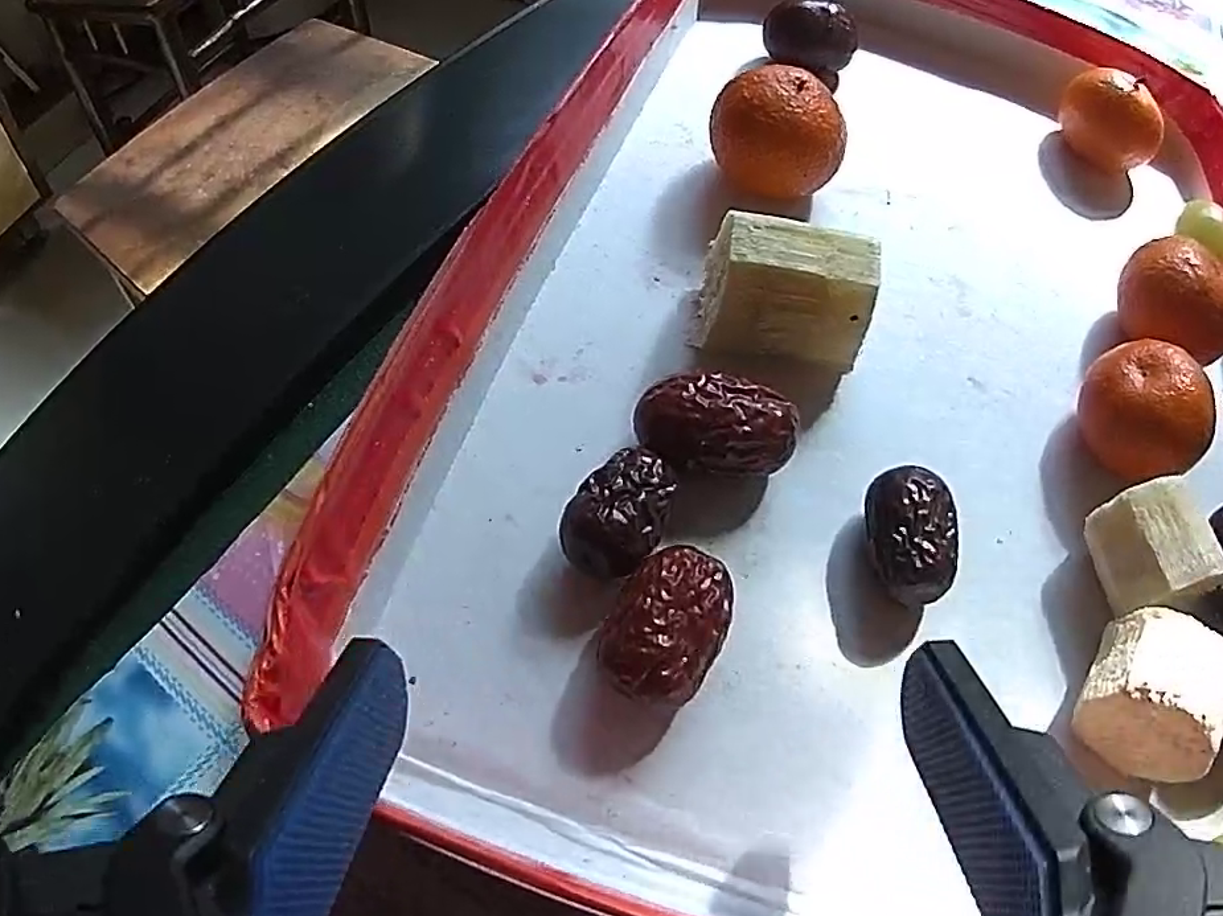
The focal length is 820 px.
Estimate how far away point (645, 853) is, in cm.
13.1
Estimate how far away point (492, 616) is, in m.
0.153
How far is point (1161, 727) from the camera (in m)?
0.123
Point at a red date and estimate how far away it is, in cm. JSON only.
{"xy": [665, 628], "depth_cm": 13.4}
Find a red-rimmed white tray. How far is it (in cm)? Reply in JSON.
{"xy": [762, 820], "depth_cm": 13.5}
